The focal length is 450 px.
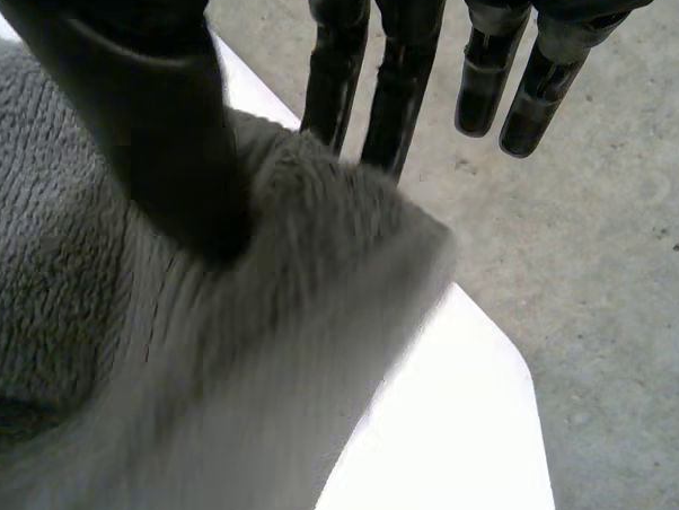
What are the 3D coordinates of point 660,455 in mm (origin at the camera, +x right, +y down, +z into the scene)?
(400, 250, 548)

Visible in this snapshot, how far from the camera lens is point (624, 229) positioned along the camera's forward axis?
493mm

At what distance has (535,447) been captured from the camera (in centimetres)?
40.2

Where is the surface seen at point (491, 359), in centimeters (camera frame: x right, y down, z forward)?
(16.1, 11.1, 47.1)

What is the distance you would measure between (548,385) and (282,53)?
0.543 metres

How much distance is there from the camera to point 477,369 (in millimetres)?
432

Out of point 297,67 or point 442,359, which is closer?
point 442,359

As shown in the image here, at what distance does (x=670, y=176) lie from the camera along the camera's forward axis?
1.528 feet

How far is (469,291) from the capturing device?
567 mm

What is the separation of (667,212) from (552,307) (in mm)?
160

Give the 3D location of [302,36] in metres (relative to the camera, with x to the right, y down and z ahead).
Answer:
(-0.045, -0.269, 0.543)

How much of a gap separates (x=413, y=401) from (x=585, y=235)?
0.322 m

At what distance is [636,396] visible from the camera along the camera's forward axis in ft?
1.763

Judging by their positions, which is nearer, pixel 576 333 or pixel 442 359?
pixel 442 359

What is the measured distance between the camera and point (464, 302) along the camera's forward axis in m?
0.529

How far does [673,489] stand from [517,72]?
54.9 centimetres

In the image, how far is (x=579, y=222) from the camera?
0.506 metres

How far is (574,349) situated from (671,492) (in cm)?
22.4

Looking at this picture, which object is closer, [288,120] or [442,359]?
[442,359]

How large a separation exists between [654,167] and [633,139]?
3.8 centimetres

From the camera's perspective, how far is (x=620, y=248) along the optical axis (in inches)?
19.65
